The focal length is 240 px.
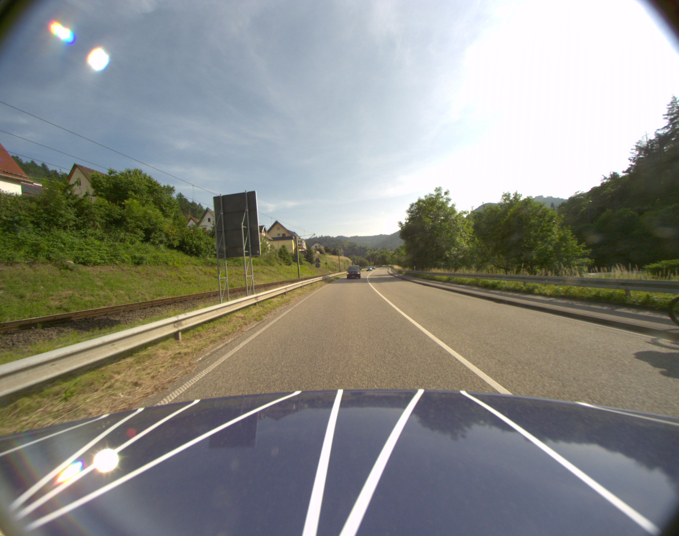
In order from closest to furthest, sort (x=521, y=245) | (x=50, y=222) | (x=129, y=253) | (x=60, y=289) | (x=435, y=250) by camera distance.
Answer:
(x=60, y=289) < (x=50, y=222) < (x=129, y=253) < (x=435, y=250) < (x=521, y=245)

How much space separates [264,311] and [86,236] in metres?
19.4

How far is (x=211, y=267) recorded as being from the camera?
92.6ft

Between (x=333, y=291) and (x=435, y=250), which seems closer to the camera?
(x=333, y=291)

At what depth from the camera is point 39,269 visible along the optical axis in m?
14.0

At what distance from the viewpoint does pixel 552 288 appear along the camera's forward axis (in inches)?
386

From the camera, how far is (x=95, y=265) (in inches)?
672

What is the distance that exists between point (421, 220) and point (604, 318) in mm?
26615

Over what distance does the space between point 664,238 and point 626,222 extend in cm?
1130

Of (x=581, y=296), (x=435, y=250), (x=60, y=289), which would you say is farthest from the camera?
(x=435, y=250)

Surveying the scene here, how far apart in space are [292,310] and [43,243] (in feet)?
57.0

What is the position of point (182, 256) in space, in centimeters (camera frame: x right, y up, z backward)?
(-1701, 155, -2568)

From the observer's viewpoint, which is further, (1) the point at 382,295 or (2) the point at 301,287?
(2) the point at 301,287

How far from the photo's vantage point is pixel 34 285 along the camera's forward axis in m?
12.8

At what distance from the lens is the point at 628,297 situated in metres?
6.94

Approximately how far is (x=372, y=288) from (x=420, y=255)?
1487 cm

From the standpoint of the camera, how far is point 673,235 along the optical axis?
53.2m

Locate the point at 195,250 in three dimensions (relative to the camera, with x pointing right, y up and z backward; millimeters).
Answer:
(-16322, 2290, -26732)

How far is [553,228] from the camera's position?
3010cm

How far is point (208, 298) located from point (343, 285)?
37.3 ft

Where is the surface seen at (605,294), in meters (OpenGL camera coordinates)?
(8.67, -0.76, -7.82)

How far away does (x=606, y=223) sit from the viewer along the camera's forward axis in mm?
66509

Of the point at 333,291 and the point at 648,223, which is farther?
the point at 648,223
